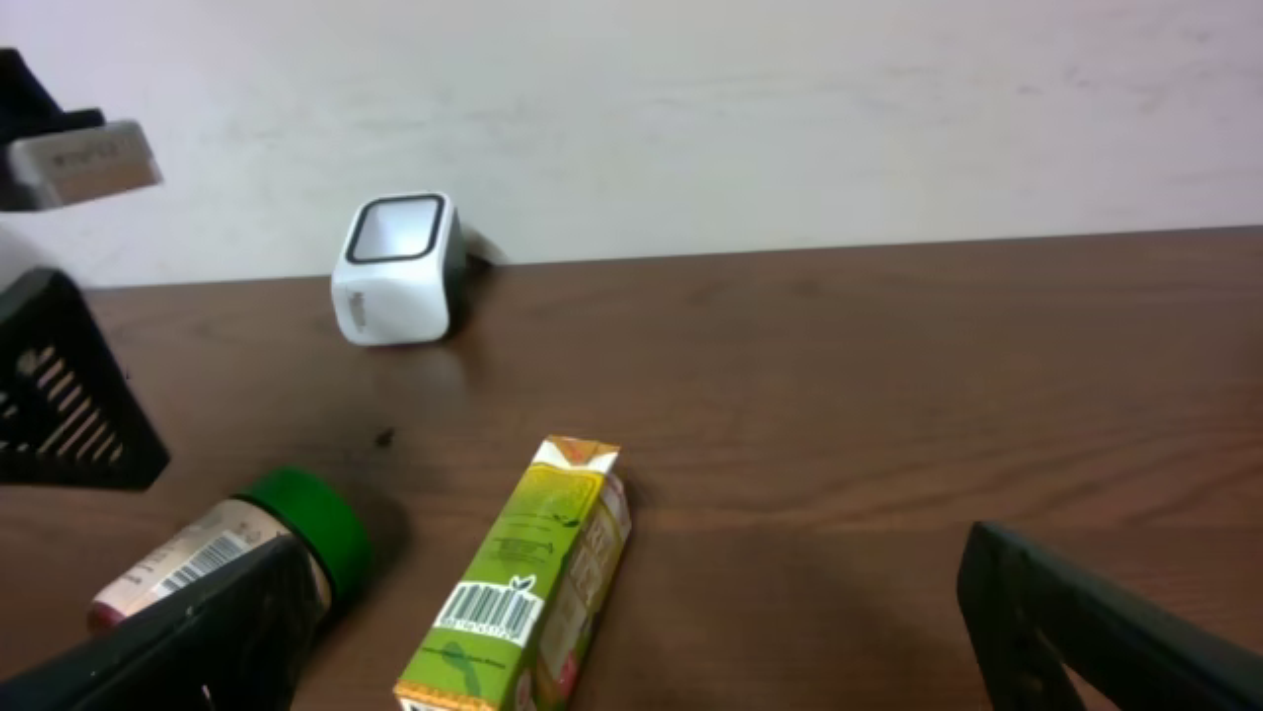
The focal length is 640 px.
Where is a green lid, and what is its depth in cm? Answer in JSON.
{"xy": [297, 496], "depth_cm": 26.5}
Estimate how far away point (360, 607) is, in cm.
29.5
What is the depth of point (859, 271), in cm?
55.2
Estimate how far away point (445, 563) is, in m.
0.313
